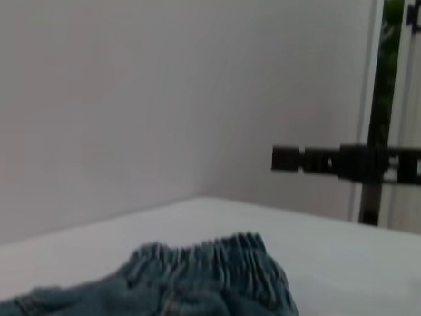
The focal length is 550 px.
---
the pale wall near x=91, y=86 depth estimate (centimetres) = 60.7
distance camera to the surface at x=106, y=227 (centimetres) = 60.6
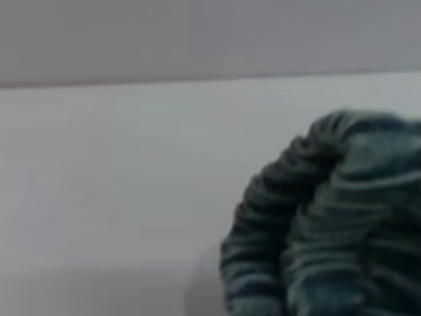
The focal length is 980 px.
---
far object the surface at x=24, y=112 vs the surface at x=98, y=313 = surface at x=24, y=112
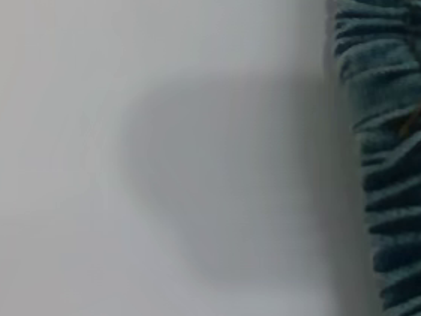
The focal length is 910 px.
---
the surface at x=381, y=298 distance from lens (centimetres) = 22.0
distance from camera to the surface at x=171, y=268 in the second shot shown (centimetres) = 28.4
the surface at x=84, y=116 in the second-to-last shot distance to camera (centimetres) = 32.0
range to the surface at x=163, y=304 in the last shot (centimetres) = 22.7
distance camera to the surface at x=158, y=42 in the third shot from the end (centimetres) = 69.2
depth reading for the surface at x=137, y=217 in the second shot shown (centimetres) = 29.2
